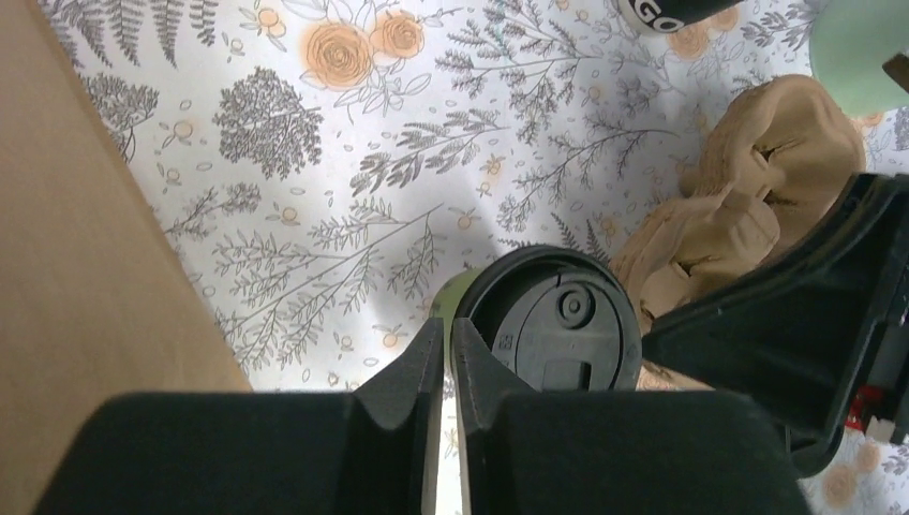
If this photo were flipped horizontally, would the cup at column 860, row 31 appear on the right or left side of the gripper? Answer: left
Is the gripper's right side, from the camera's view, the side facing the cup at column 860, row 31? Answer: yes
